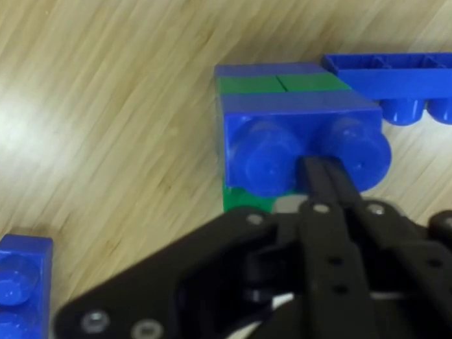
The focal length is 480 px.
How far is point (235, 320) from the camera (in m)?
0.12
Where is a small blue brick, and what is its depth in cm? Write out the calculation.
Location: (276, 68)
Opposite edges: (214, 71), (321, 67)
Span in pixels = sqrt((321 - 214)^2 + (71 - 67)^2) = 107 px
Actual span ≈ 6.1 cm
Depth = focal length * actual span / span in pixels = 480 * 6.1 / 107 = 27.4 cm
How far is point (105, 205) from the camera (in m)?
0.32
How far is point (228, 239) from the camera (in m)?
0.11
